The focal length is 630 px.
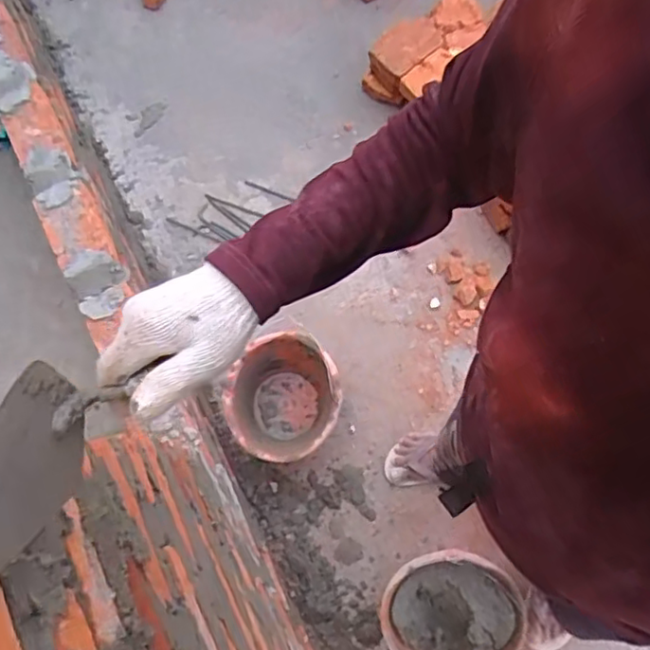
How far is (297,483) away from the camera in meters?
1.365

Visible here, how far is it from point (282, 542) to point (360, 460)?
23.8 centimetres

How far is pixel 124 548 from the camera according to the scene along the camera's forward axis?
1.856ft

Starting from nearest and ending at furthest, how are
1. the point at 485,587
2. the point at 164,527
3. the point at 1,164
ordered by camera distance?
1. the point at 164,527
2. the point at 485,587
3. the point at 1,164

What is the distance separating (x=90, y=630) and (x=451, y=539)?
985mm

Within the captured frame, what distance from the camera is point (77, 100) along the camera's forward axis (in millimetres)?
1590

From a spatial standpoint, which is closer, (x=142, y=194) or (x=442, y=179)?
(x=442, y=179)

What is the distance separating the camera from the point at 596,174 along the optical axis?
24.0 cm

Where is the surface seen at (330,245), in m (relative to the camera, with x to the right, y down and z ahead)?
(0.004, -0.059, 0.471)

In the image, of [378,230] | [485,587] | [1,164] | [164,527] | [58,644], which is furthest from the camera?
[1,164]

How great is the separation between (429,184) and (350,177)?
61 millimetres

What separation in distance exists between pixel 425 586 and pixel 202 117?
3.942ft

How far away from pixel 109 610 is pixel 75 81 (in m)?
1.471

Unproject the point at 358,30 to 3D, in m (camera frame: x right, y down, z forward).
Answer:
(0.087, -0.760, 1.627)

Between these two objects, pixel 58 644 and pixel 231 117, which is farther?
pixel 231 117

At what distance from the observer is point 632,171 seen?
0.225m

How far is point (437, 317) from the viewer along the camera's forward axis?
1.443 meters

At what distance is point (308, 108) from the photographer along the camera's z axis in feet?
5.229

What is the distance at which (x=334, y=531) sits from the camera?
1.344 meters

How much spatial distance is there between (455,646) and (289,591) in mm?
346

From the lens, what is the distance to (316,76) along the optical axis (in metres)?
1.610

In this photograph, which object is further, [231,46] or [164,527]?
[231,46]

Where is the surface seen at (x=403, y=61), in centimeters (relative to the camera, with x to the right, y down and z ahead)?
(17.6, -59.4, 141.7)
